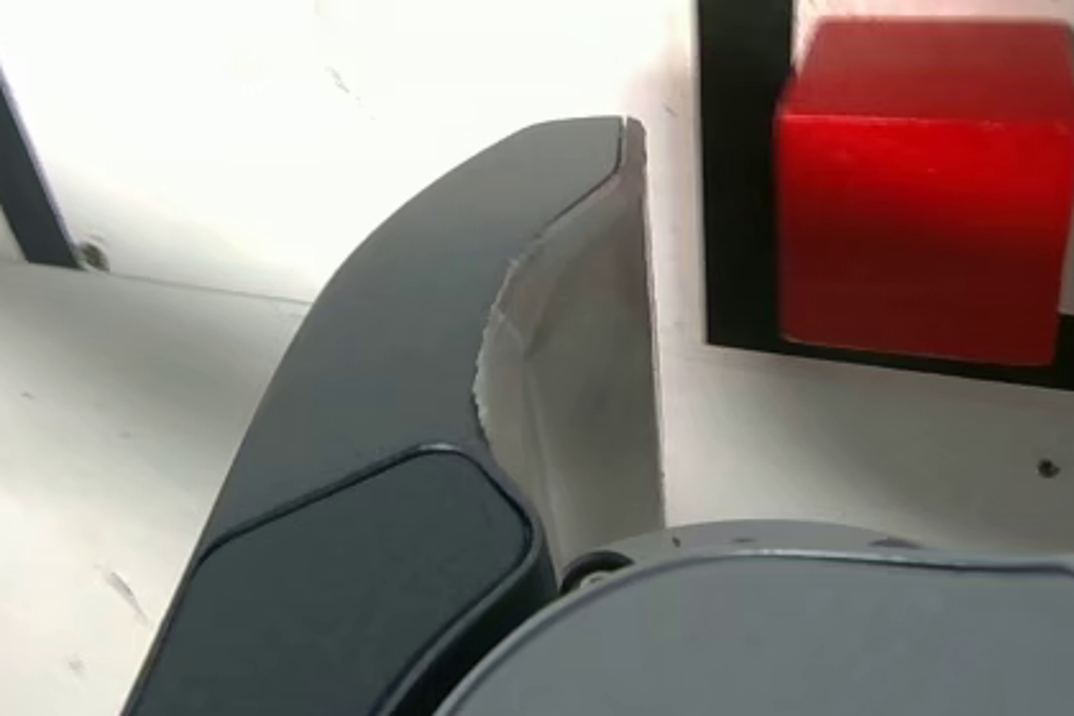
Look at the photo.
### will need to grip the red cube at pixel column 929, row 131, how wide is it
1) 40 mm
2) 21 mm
1) 40 mm

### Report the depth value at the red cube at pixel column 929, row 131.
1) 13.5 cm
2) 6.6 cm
1) 13.5 cm

